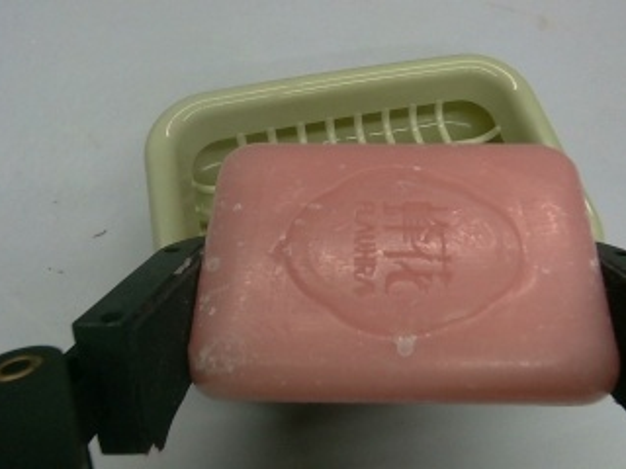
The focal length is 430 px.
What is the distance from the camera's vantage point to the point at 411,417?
0.410 feet

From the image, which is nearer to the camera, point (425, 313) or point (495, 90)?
point (425, 313)

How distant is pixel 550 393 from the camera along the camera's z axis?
0.215ft

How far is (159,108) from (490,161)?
0.132m

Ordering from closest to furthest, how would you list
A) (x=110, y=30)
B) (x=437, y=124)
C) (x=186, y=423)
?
(x=186, y=423)
(x=437, y=124)
(x=110, y=30)

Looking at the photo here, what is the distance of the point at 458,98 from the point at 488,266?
0.091 meters

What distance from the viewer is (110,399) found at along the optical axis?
0.066 m

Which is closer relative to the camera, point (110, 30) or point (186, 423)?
point (186, 423)

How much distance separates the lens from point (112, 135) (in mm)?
162

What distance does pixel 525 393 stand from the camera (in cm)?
6.6

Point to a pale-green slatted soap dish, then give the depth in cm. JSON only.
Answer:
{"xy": [343, 108], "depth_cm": 13.8}

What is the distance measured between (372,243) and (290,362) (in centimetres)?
2.5

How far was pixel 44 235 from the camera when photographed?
147 millimetres

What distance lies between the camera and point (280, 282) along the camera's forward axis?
7.5 centimetres

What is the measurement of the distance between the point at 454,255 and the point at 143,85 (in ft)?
0.485

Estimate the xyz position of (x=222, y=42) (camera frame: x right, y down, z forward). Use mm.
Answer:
(-38, -81, 181)

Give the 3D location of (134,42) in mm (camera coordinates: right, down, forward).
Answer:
(-73, -79, 180)

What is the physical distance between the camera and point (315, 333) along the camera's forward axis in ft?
0.231
